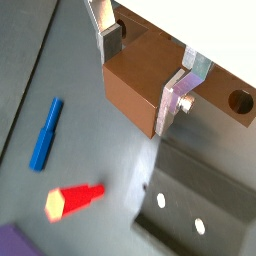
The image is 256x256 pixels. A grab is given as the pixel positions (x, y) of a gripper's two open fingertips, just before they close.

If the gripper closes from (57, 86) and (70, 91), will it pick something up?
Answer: No

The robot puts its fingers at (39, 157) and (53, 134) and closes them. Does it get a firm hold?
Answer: No

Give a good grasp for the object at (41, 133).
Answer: [[42, 120], [67, 118]]

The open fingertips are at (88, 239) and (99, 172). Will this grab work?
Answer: No

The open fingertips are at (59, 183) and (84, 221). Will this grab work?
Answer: Yes

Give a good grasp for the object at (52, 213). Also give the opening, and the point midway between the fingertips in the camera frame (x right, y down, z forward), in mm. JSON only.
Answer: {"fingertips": [[70, 173], [77, 224]], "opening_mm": 43, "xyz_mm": [-58, 59, 179]}

